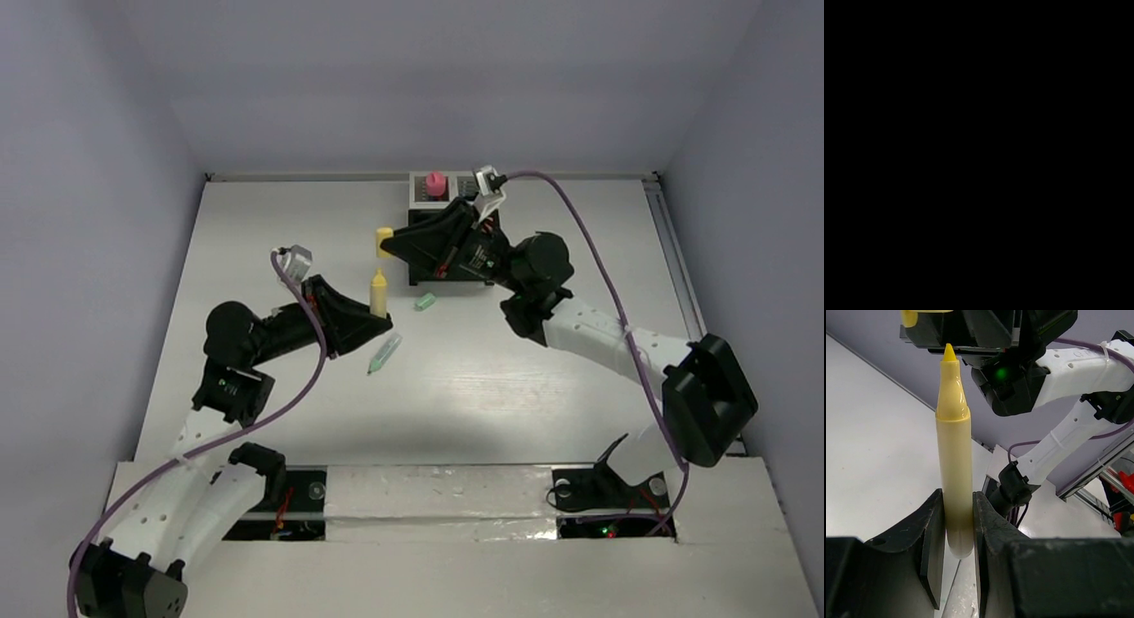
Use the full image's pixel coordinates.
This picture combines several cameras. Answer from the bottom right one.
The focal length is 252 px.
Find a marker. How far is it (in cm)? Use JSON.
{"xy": [953, 458], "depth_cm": 11.0}
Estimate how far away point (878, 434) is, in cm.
59.3
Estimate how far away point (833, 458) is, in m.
0.481
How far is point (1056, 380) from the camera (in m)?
0.306
